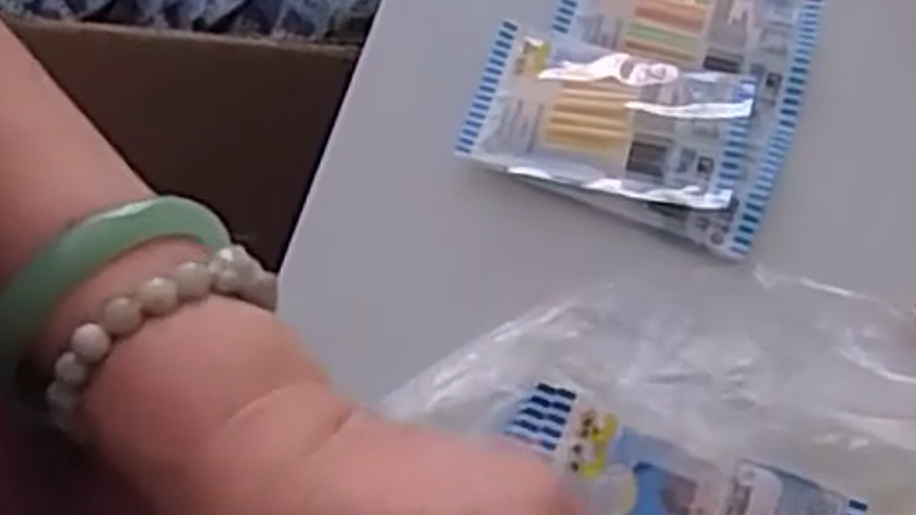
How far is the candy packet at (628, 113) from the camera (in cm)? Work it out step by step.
Opposite edges: (489, 98), (748, 151)
Real span ≈ 10.2 cm
Apparent span = sqrt((748 - 489)^2 + (151 - 98)^2) = 264 px
Focal length ≈ 1190 px
Distance from the camera = focal length * real span / apparent span = 1190 * 10.2 / 264 = 46.0 cm
